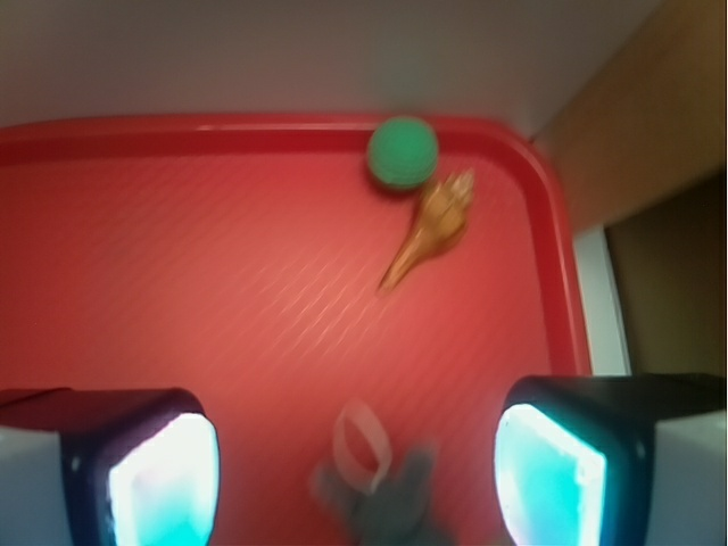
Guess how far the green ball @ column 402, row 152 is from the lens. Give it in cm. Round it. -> Approx. 20 cm.
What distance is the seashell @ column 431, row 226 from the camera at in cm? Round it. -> Approx. 20 cm.
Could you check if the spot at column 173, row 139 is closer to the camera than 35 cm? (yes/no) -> Yes.
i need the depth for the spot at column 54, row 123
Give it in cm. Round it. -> Approx. 21 cm.
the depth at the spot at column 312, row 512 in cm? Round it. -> Approx. 19 cm.
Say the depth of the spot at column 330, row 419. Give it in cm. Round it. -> Approx. 20 cm.
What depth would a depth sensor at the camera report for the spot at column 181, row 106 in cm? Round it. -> Approx. 21 cm.
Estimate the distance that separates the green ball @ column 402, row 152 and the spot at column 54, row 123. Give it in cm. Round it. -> Approx. 21 cm.
